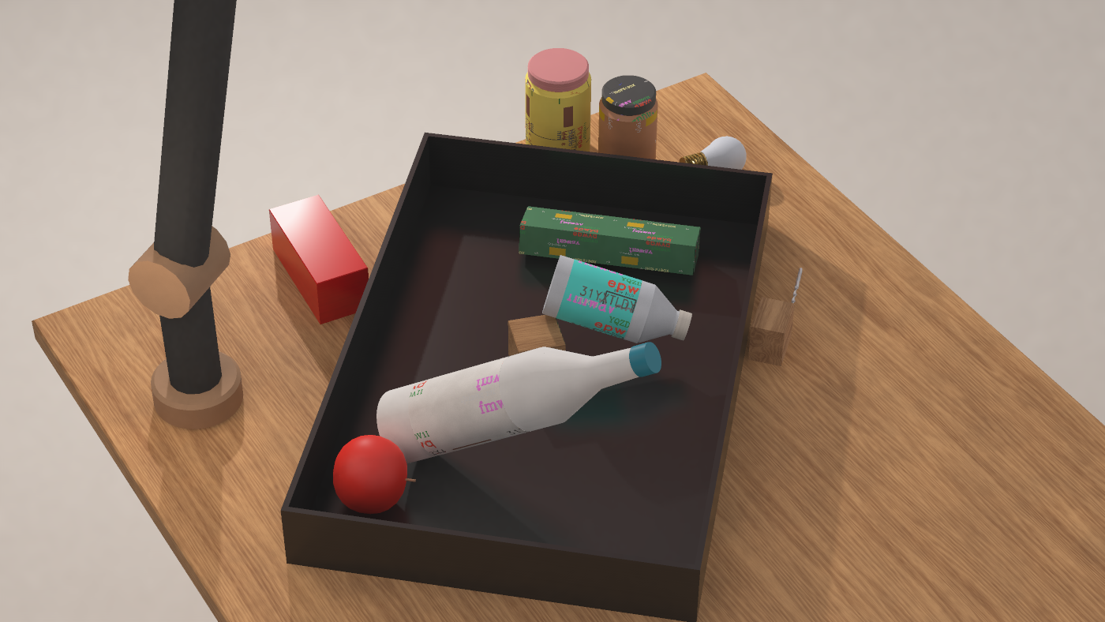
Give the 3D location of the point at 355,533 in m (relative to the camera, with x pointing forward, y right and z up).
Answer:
(2.083, -0.186, -0.210)

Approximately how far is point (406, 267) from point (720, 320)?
35.6cm

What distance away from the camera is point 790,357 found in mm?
2352

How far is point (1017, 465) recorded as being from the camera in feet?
7.328

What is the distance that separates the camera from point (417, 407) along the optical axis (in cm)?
216.5

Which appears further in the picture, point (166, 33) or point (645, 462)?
point (166, 33)

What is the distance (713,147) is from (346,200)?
3.636 ft

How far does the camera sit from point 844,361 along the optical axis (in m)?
2.348

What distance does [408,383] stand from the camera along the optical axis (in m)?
2.316

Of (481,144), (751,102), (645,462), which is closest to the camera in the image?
(645,462)

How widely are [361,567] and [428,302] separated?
394mm

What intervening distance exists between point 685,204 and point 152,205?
128.7 centimetres

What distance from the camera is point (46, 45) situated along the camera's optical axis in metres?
3.855

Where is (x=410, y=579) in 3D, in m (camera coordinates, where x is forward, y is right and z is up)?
(2.113, -0.136, -0.258)

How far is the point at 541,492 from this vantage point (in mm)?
2198

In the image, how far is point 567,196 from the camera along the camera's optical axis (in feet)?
8.322

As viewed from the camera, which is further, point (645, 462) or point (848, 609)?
point (645, 462)
